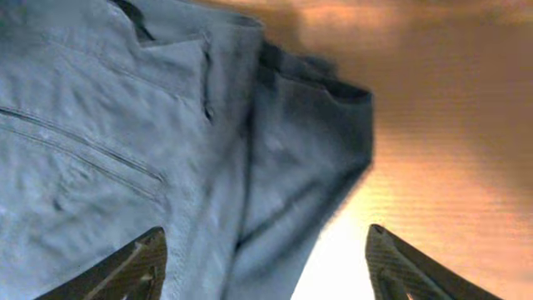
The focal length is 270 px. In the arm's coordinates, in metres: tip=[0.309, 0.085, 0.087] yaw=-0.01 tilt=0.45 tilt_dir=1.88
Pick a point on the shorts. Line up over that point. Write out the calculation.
Shorts: pixel (151, 142)
Where the gripper would land: (285, 198)
Error right in the image ≈ -0.103 m
Error up in the image ≈ 0.040 m
Image right, in the arm's axes = (cos(yaw), sin(yaw)) = (cos(-0.01), sin(-0.01)) = (1.000, -0.010)
Image up, in the arm's axes = (-sin(yaw), cos(yaw)) = (0.010, 1.000)
Move = error right * image right + error up * image up = -0.103 * (1.000, -0.010) + 0.040 * (0.010, 1.000) = (-0.103, 0.041) m
Target = tip + move = (0.309, 0.085) + (-0.103, 0.041) = (0.206, 0.126) m
Distance to move = sqrt((-0.103)^2 + 0.041^2) = 0.111 m
Lined up to begin with (within 0.02 m)? 0.111 >= 0.02, so no
